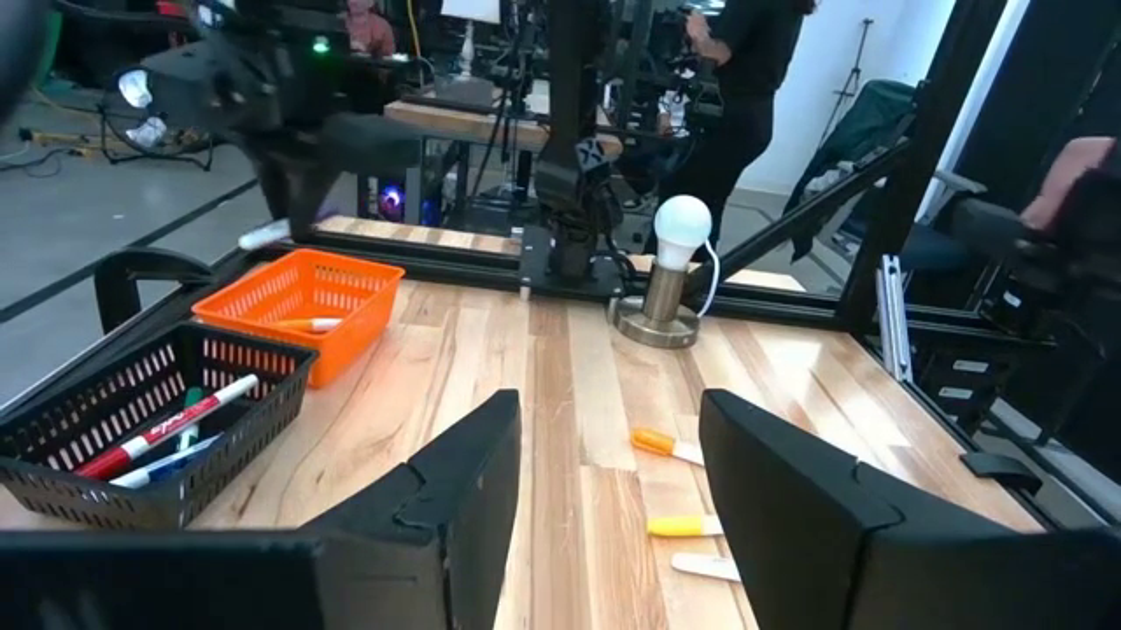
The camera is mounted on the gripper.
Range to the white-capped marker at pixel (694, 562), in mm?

352 mm.

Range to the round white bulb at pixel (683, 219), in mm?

570 mm.

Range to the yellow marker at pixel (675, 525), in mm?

373 mm.

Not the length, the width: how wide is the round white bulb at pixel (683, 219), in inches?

2.1 in wide.

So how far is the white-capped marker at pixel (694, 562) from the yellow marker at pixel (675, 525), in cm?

Roughly 2.8 cm in a straight line.

